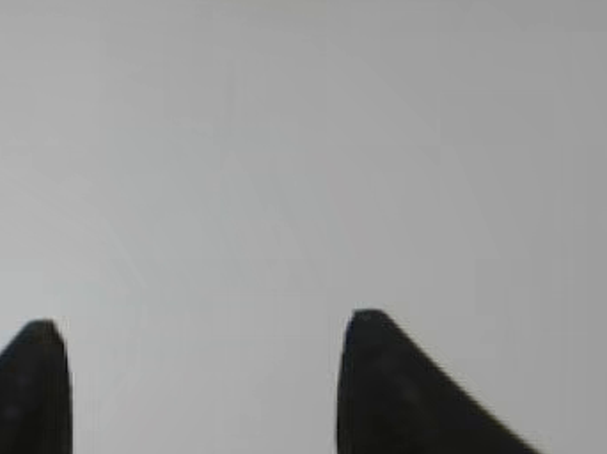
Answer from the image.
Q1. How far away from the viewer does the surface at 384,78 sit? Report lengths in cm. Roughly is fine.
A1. approx. 46 cm

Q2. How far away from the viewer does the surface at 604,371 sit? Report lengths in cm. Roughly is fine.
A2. approx. 39 cm

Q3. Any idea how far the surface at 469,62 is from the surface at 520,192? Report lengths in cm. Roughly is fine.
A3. approx. 8 cm

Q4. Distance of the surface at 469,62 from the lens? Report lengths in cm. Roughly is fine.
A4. approx. 47 cm

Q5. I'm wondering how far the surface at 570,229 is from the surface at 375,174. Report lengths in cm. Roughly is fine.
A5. approx. 9 cm

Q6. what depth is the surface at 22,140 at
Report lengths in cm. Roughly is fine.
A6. approx. 41 cm

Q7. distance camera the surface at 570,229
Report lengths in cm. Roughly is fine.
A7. approx. 42 cm

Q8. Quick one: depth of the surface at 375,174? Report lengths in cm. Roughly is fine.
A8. approx. 42 cm

